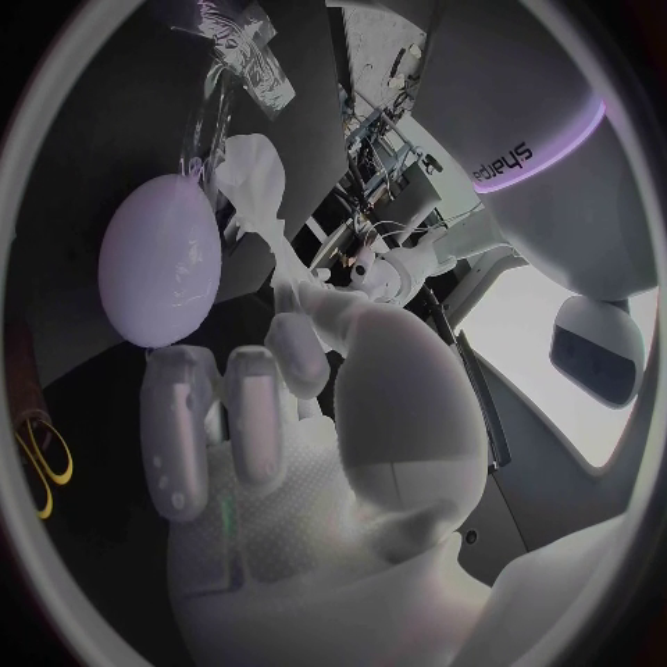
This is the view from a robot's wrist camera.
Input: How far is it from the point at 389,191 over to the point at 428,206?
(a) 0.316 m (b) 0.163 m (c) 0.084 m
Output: (a) 0.316 m
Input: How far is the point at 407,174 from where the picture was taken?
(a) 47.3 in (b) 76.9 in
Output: (a) 47.3 in
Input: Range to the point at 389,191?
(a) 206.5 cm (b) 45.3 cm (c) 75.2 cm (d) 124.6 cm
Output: (d) 124.6 cm
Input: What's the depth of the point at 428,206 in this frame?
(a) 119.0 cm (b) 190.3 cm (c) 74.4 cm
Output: (a) 119.0 cm
